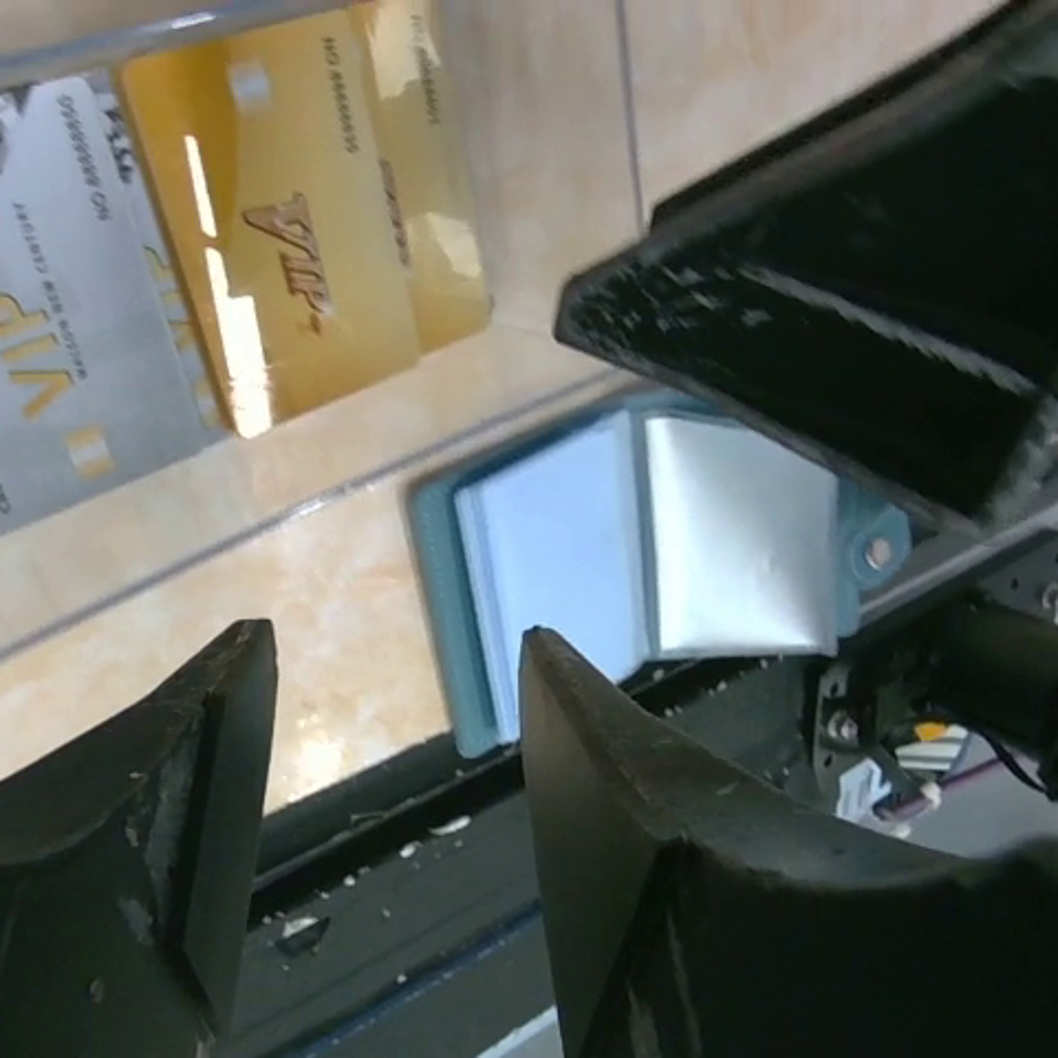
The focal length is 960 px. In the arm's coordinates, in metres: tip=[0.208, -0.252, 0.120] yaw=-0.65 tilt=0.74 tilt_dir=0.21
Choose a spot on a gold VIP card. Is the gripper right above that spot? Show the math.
Gold VIP card: at (247, 104)
Where the gripper would land: (161, 476)
Offset right in the picture ≈ 0.021 m
Offset up in the picture ≈ 0.086 m
Picture right, in the arm's axes = (cos(yaw), sin(yaw)) = (cos(-0.65), sin(-0.65)) = (0.796, -0.605)
Picture up, in the arm's axes = (-sin(yaw), cos(yaw)) = (0.605, 0.796)
Move = offset right · picture right + offset up · picture up = 0.021 · (0.796, -0.605) + 0.086 · (0.605, 0.796) = (0.069, 0.056) m
New position = tip + move = (0.208, -0.252) + (0.069, 0.056) = (0.277, -0.196) m
Length of the move = √(0.069² + 0.056²) = 0.089 m
Lined up (within 0.02 m)? 0.089 ≥ 0.02, so no
